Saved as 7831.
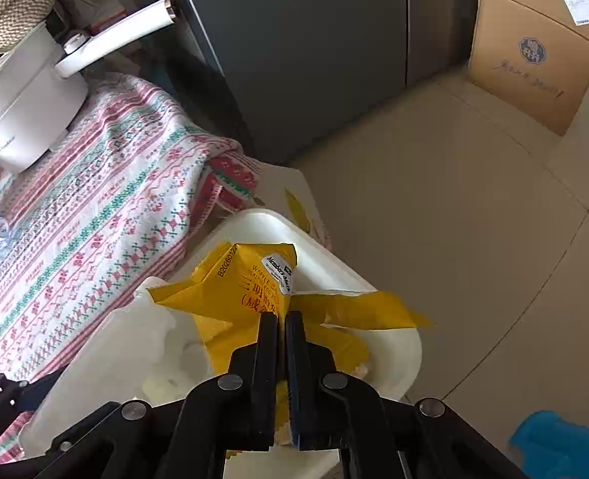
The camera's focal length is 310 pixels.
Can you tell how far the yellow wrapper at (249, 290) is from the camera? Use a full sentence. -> The estimated depth of the yellow wrapper at (249, 290) from the camera is 144 mm.
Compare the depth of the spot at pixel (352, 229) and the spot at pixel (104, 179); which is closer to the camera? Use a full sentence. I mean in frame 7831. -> Of the spot at pixel (352, 229) and the spot at pixel (104, 179), the one in front from the camera's view is the spot at pixel (104, 179).
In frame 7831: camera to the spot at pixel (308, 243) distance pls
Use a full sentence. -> The spot at pixel (308, 243) lies at roughly 273 mm from the camera.
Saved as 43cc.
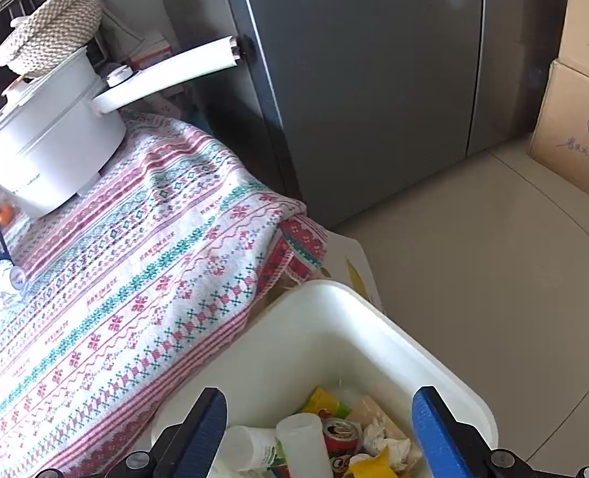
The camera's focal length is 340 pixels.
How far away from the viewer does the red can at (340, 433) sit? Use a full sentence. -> In this image, the depth of the red can at (340, 433) is roughly 357 mm.
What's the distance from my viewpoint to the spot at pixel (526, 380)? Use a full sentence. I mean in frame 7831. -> From where the picture was taken, the spot at pixel (526, 380) is about 385 mm away.
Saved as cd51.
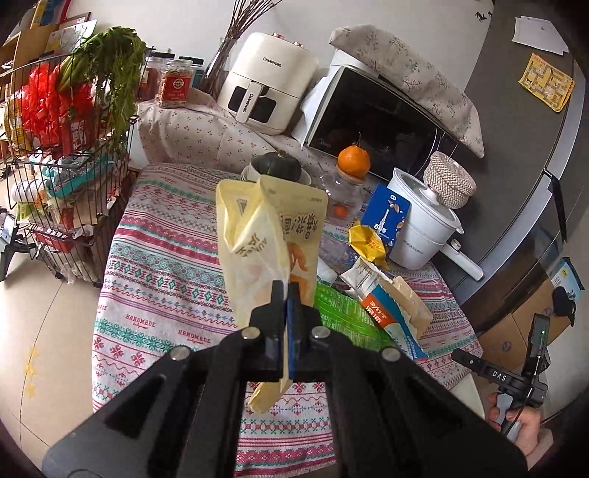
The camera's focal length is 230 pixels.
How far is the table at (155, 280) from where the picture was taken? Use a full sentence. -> The table at (155, 280) lies at roughly 274 mm from the camera.
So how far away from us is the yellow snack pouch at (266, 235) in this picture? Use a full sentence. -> The yellow snack pouch at (266, 235) sits 121 mm from the camera.
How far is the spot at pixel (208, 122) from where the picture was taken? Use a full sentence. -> By my estimate, the spot at pixel (208, 122) is 546 mm from the camera.
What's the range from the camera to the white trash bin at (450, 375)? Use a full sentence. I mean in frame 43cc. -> The white trash bin at (450, 375) appears at a camera distance of 218 mm.
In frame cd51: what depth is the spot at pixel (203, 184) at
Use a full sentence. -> The spot at pixel (203, 184) lies at roughly 482 mm from the camera.
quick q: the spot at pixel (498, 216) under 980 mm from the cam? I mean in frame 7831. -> Yes.
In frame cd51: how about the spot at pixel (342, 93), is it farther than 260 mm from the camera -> Yes.
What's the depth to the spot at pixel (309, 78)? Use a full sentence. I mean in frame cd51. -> The distance between the lens and the spot at pixel (309, 78) is 553 mm.
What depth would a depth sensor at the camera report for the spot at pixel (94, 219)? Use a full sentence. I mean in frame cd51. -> The picture puts the spot at pixel (94, 219) at a depth of 358 mm.
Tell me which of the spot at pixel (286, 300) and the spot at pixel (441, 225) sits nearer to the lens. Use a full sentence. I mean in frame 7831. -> Of the spot at pixel (286, 300) and the spot at pixel (441, 225), the lower depth value goes to the spot at pixel (286, 300).
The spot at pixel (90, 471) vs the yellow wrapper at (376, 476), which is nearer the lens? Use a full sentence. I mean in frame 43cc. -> Of the spot at pixel (90, 471) and the yellow wrapper at (376, 476), the camera is closer to the spot at pixel (90, 471).
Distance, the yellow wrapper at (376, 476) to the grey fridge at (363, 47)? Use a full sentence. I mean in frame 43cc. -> The Euclidean distance from the yellow wrapper at (376, 476) to the grey fridge at (363, 47) measures 535 mm.
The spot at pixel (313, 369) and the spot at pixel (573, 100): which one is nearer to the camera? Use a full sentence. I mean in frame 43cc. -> Of the spot at pixel (313, 369) and the spot at pixel (573, 100), the lower depth value goes to the spot at pixel (313, 369).
